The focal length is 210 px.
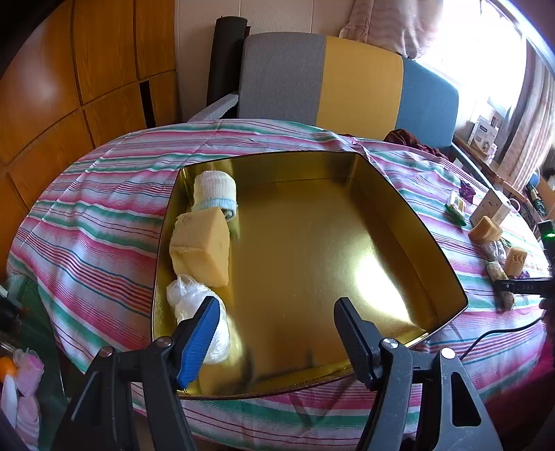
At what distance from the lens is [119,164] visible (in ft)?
1.247

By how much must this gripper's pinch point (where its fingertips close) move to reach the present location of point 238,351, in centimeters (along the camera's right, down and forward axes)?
(-3.3, 6.0, 3.7)

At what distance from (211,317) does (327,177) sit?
0.299 meters

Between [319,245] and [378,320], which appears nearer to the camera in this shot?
[378,320]

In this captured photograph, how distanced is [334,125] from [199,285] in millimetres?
957

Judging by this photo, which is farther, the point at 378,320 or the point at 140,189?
the point at 140,189

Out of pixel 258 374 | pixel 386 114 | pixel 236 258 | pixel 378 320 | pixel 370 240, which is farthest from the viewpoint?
pixel 386 114

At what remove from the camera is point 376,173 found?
0.885 feet

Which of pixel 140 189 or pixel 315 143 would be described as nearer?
pixel 140 189

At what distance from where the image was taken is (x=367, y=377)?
0.063 meters

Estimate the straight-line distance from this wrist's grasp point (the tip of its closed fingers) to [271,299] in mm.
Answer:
74

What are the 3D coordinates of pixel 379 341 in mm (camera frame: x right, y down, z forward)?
(43, 41, 74)

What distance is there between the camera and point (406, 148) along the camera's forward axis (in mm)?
491

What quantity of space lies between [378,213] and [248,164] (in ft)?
0.666

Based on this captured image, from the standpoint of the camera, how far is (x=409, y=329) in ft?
0.591

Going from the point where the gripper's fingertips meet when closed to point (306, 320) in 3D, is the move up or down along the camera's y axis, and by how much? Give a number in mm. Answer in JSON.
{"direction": "down", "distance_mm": 38}

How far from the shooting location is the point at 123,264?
0.215 meters

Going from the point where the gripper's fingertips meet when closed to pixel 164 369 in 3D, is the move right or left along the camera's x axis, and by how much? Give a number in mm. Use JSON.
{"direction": "left", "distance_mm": 38}

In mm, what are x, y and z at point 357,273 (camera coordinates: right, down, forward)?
(91, 34, 225)

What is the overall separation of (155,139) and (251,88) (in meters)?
0.605

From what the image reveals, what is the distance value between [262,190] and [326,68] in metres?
0.826

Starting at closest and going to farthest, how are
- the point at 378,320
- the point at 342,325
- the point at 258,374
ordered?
the point at 342,325, the point at 258,374, the point at 378,320

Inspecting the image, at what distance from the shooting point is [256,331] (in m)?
0.180

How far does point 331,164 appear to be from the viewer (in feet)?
1.034

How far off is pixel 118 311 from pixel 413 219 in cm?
35.5

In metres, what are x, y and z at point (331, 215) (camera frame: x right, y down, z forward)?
(0.074, -0.036, 0.281)

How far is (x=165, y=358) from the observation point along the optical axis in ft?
0.207
